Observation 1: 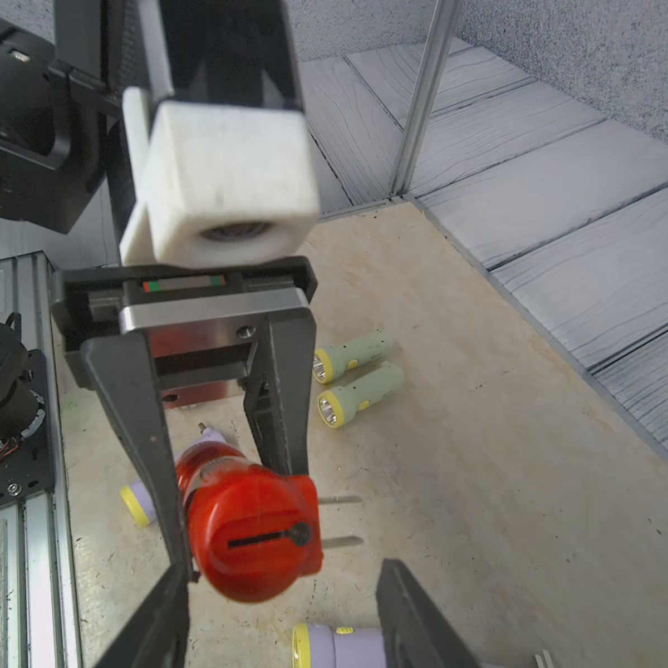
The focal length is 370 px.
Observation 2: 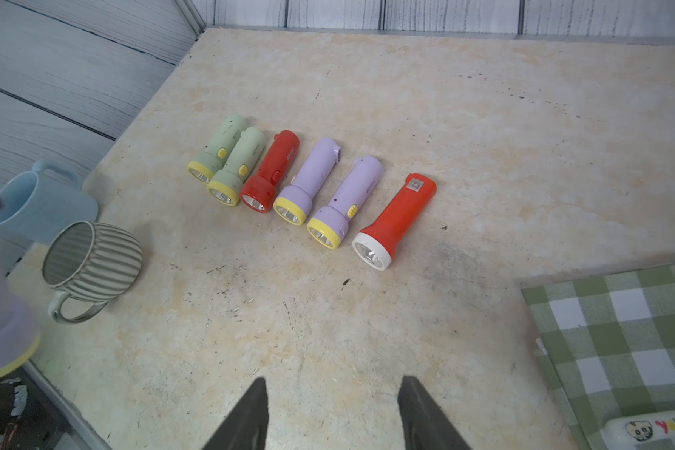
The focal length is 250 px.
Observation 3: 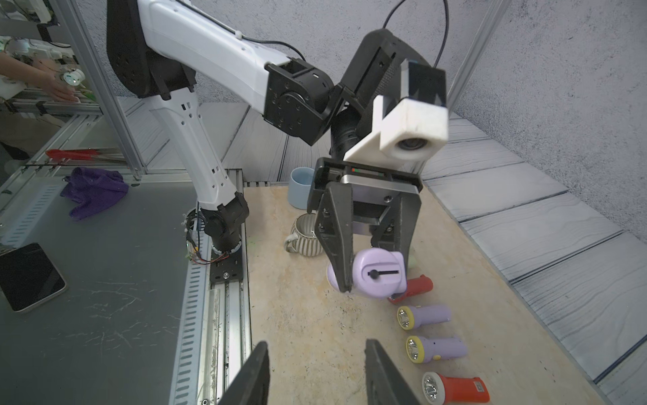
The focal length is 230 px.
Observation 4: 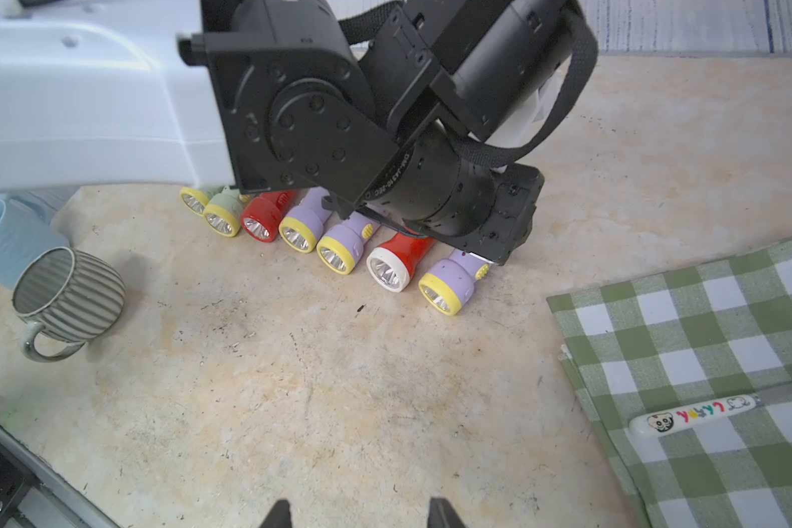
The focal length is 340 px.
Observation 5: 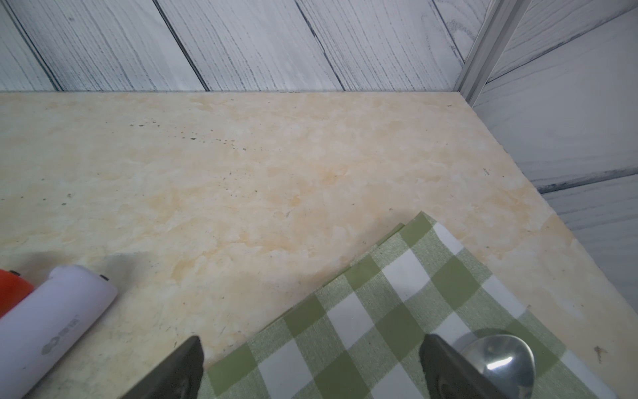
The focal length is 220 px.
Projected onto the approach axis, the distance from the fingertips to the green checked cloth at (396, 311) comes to 1.8 inches.
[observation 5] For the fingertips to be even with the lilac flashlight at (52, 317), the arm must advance 1.2 inches.
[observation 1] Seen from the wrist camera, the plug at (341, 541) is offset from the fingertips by 2.1 inches to the right.
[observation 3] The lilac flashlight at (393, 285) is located 3.3 inches from the end effector's fingertips.
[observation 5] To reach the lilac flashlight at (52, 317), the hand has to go left.
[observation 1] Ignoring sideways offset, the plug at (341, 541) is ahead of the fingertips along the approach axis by 8.5 inches.
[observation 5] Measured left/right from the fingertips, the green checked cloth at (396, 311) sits 2.1 inches to the right.
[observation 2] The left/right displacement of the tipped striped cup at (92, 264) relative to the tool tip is 12.2 inches to the left.
